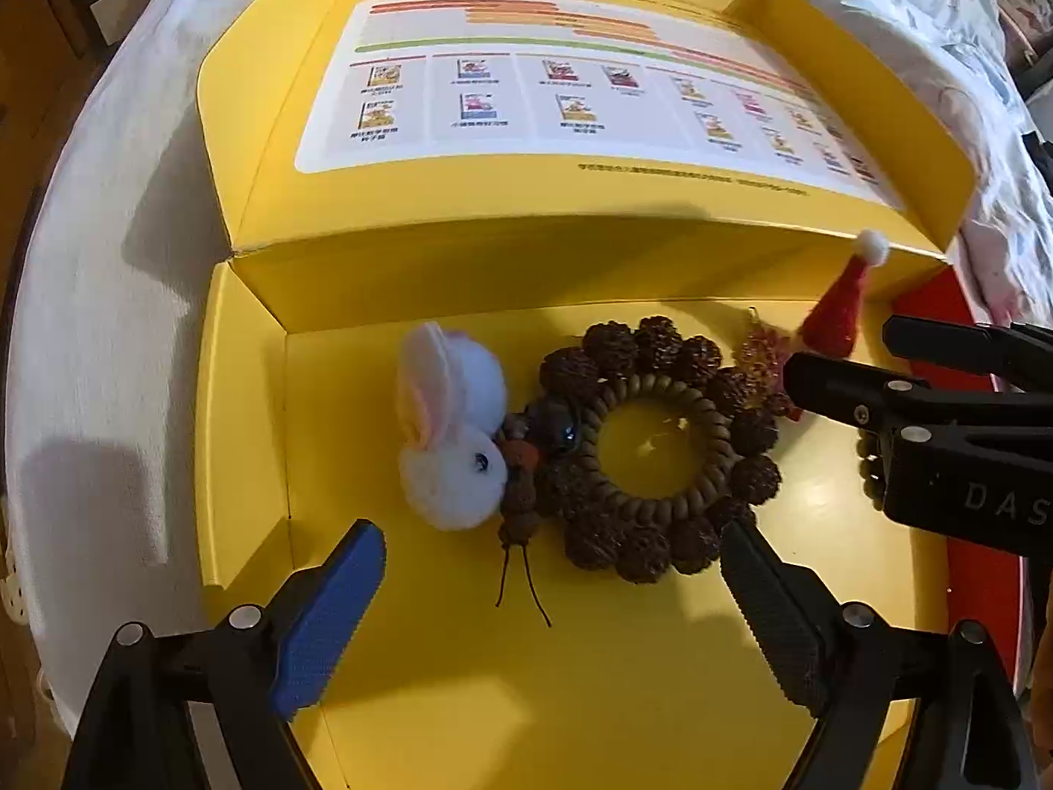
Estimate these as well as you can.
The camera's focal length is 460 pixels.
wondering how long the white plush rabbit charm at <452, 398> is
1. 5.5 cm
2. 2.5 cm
1
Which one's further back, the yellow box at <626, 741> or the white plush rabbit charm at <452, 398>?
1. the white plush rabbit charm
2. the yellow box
2
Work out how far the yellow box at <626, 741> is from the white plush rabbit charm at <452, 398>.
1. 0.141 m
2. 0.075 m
1
